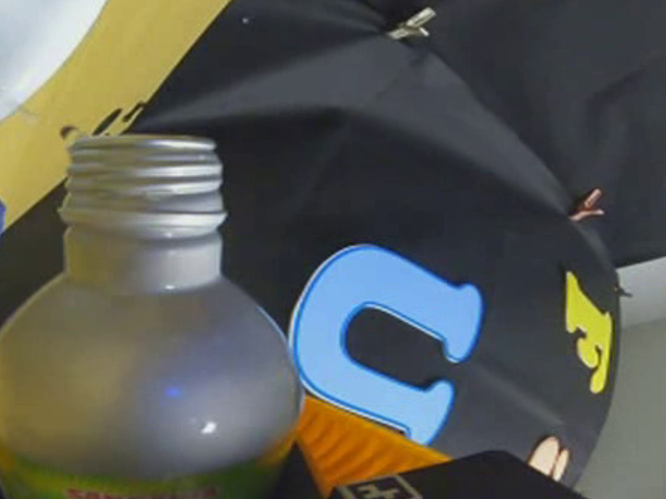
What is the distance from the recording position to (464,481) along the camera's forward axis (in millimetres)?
88

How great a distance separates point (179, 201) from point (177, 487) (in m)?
0.062

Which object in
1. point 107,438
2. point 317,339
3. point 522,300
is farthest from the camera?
point 522,300

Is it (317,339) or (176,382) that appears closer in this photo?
(176,382)

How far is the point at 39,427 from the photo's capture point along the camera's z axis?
2.69 inches

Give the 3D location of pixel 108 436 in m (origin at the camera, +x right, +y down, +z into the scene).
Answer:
(-0.035, 0.038, 0.070)

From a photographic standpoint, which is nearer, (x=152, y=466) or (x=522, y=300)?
(x=152, y=466)

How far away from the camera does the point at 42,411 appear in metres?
0.069

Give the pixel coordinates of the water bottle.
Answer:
[135,379]

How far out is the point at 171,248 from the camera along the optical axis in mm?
82

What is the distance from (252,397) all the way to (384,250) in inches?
22.27

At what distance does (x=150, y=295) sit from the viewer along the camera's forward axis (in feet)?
0.271

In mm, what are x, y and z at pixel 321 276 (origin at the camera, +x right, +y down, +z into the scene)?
(-13, 37, 591)

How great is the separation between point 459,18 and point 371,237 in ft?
1.222

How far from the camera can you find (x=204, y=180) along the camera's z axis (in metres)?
0.087

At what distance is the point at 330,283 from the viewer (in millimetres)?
596

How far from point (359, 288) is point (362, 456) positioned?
1.677ft

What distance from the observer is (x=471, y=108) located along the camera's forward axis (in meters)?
0.630
